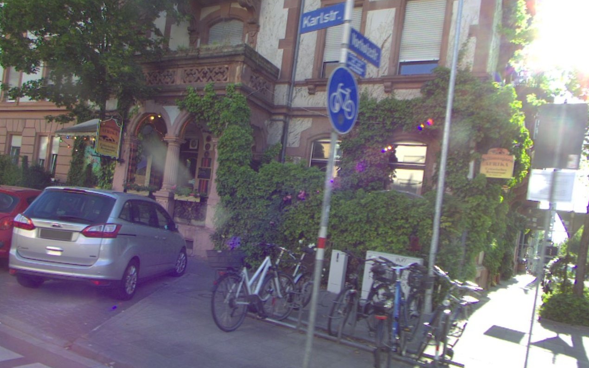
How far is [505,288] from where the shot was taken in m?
19.8

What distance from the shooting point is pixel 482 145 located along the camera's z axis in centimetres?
1162

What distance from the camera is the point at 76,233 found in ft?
20.9

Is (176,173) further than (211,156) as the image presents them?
No

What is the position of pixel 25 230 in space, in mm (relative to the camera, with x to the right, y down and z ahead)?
(-3913, 648, 6408)

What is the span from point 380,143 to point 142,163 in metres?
9.02

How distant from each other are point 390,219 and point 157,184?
9.10 meters

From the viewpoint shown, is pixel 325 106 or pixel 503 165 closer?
pixel 325 106

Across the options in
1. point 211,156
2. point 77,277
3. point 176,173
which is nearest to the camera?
point 77,277

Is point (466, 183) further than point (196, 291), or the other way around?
point (466, 183)

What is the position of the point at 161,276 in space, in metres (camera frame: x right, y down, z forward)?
(-2.56, 1.70, 8.53)

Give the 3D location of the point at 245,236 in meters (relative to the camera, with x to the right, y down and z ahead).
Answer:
(-1.24, 1.27, 11.42)

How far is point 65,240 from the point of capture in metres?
6.28

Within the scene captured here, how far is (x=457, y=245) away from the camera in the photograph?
935 cm

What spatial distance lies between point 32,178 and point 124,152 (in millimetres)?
5467

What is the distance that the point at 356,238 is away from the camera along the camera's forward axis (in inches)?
401

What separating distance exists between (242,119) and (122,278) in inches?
249

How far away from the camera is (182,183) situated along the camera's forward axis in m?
16.5

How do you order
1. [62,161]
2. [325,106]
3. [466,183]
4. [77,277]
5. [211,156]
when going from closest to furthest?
[325,106]
[77,277]
[466,183]
[211,156]
[62,161]

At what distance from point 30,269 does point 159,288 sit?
256cm

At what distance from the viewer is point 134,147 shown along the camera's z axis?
14.5m

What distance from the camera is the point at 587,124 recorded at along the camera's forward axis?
183 inches

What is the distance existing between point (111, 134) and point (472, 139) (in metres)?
10.3
